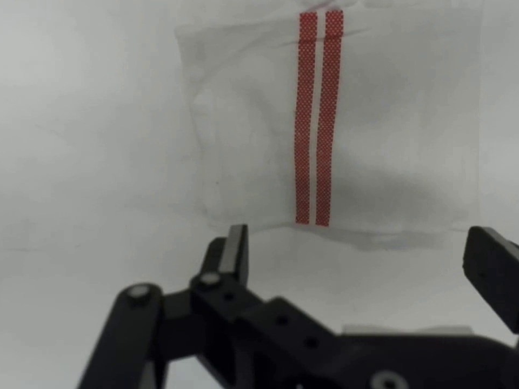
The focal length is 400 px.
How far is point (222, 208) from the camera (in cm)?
27.6
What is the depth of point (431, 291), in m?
0.325
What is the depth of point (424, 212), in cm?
29.9
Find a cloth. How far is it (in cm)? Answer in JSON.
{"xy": [399, 118], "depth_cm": 27.2}
